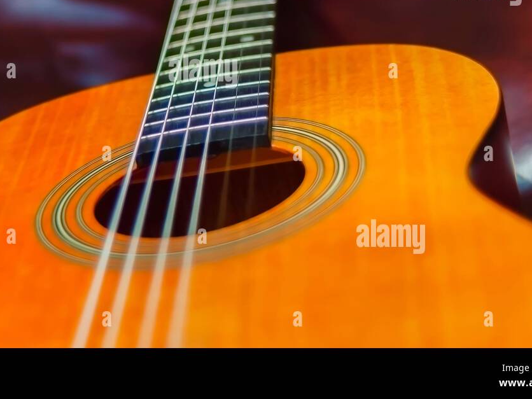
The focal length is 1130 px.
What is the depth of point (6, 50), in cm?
60.9
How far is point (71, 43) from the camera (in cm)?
62.3
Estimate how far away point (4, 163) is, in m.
0.502
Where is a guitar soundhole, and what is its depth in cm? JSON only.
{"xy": [219, 193], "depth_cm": 47.4}
